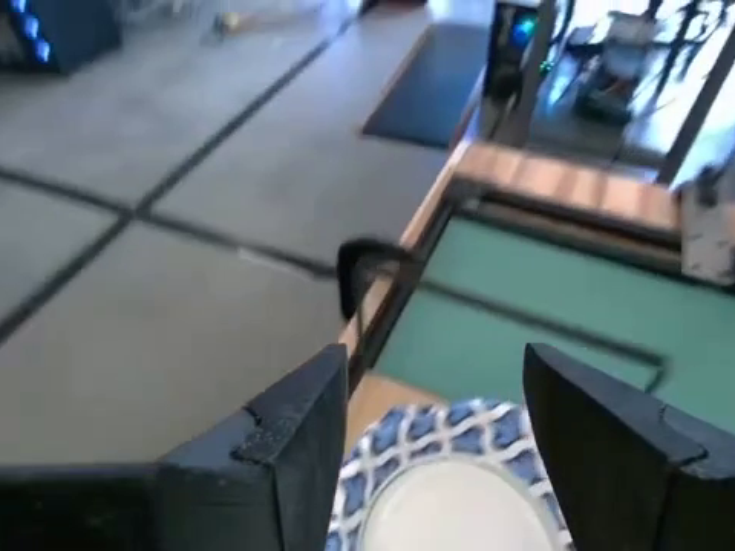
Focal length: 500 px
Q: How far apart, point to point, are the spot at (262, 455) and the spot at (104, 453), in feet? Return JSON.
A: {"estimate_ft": 4.7}
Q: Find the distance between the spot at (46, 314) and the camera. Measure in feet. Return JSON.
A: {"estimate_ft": 5.2}
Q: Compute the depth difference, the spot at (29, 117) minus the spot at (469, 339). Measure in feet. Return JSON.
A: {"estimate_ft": 6.4}
